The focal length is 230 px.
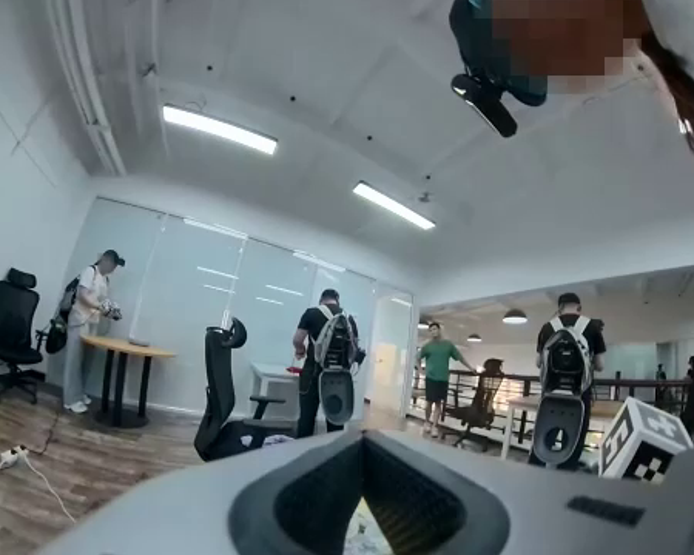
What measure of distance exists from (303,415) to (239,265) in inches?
81.06

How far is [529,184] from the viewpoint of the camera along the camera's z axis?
9.343ft

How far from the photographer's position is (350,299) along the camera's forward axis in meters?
3.614

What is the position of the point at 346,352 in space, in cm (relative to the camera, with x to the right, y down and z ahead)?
(-1.0, 60.9, 183.1)

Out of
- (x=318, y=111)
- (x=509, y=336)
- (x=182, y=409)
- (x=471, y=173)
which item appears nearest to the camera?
(x=182, y=409)

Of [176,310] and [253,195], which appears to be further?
[253,195]

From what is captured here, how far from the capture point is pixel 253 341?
2.786 meters

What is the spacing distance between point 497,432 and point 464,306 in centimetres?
211.2

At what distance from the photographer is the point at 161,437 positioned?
1.454 metres

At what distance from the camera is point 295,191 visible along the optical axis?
3.561 m

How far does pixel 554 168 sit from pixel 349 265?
333.8 cm

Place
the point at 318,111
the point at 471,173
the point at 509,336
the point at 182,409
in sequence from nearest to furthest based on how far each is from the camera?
the point at 182,409, the point at 318,111, the point at 471,173, the point at 509,336

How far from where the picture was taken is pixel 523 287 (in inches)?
108.15

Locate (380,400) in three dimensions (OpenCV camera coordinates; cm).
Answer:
(54.7, 203.3, 349.6)

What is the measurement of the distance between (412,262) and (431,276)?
449mm

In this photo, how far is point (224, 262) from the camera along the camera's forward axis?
2845mm

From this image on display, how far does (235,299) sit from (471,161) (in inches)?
141.37

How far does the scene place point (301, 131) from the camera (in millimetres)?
2635

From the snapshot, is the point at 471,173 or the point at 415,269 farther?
the point at 415,269

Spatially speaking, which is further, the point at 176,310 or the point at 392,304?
the point at 392,304

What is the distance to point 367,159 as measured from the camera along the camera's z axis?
9.740 feet

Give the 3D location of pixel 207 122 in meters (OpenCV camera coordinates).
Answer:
(-1.285, -1.485, 1.869)

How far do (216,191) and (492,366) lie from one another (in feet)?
13.962
